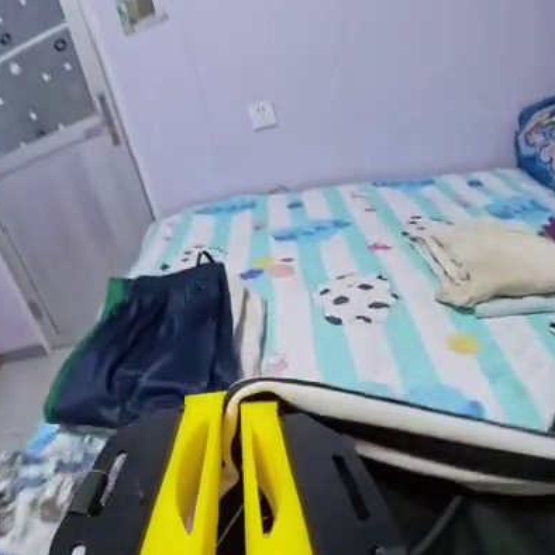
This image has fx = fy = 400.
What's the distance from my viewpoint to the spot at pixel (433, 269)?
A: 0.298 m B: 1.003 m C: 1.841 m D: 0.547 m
B: 1.003 m
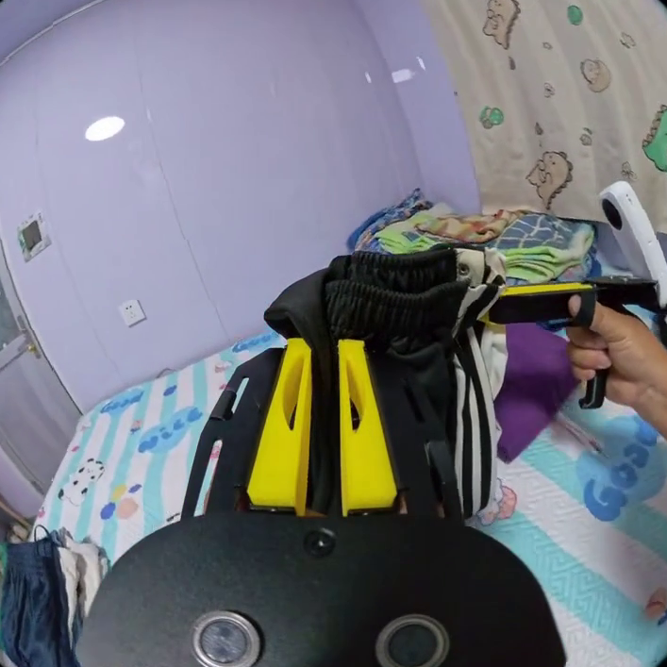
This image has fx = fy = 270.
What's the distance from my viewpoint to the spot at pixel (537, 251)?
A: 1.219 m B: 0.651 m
B: 0.651 m
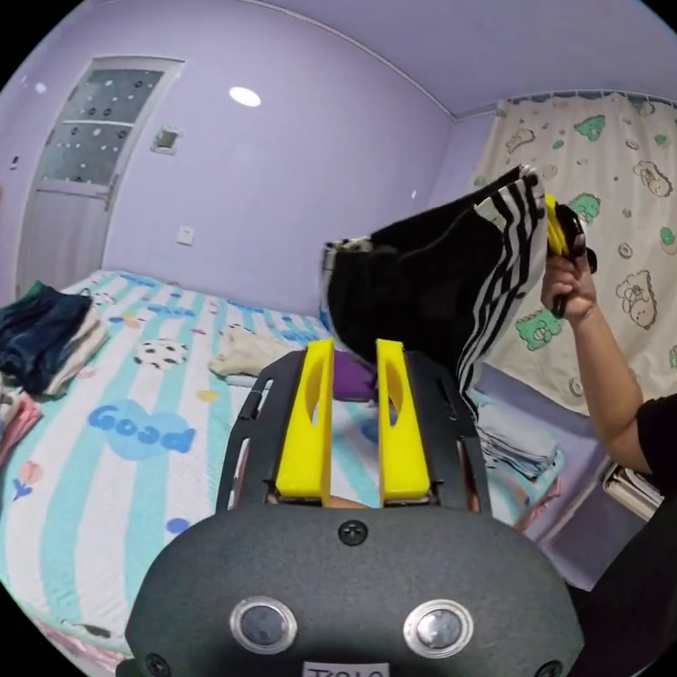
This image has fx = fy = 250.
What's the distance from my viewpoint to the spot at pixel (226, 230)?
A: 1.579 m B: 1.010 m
A: 1.579 m
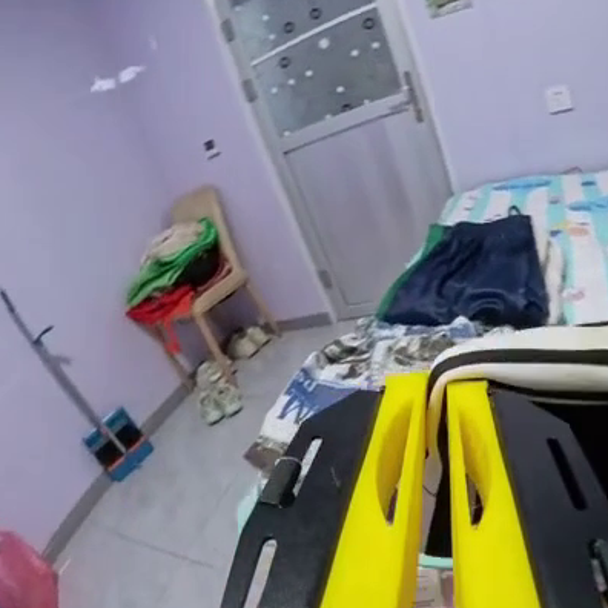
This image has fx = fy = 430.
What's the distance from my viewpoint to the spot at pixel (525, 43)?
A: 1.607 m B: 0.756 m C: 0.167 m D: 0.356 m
A: 1.607 m
